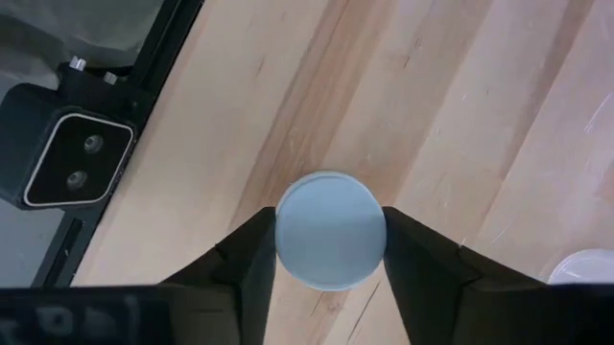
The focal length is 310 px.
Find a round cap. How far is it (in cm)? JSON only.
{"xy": [331, 221], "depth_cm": 9.5}
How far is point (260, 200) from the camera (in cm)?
16.9
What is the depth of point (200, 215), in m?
0.171
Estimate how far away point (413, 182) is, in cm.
16.4
